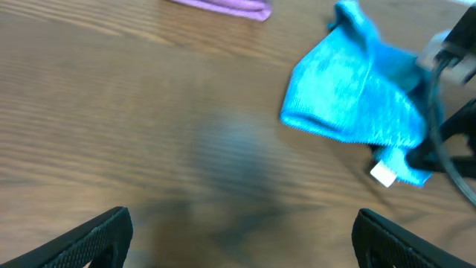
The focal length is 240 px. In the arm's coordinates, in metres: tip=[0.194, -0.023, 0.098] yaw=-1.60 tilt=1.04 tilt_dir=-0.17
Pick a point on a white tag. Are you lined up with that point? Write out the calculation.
White tag: pixel (381, 172)
Going straight down, the gripper lands at: (205, 251)
Gap right in the image ≈ 0.175 m
Gap up in the image ≈ 0.078 m
Image right, in the arm's axes = (cos(yaw), sin(yaw)) = (cos(-1.60), sin(-1.60)) = (-0.029, -1.000)
Image up, in the arm's axes = (-sin(yaw), cos(yaw)) = (1.000, -0.029)
Move = gap right × image right + gap up × image up = 0.175 × (-0.029, -1.000) + 0.078 × (1.000, -0.029) = (0.073, -0.177) m
Target = tip + move = (0.194, -0.023) + (0.073, -0.177) = (0.267, -0.200) m
Distance to move = √(0.073² + (-0.177)²) = 0.191 m
Lined up (within 0.02 m)? 0.191 ≥ 0.02, so no
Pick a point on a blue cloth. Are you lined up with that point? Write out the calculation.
Blue cloth: pixel (355, 100)
Going straight down, the gripper lands at: (205, 251)
Gap right in the image ≈ 0.149 m
Gap up in the image ≈ 0.150 m
Image right, in the arm's axes = (cos(yaw), sin(yaw)) = (cos(-1.60), sin(-1.60)) = (-0.029, -1.000)
Image up, in the arm's axes = (-sin(yaw), cos(yaw)) = (1.000, -0.029)
Move = gap right × image right + gap up × image up = 0.149 × (-0.029, -1.000) + 0.150 × (1.000, -0.029) = (0.146, -0.153) m
Target = tip + move = (0.194, -0.023) + (0.146, -0.153) = (0.340, -0.176) m
Distance to move = √(0.146² + (-0.153)²) = 0.211 m
Lined up (within 0.02 m)? 0.211 ≥ 0.02, so no
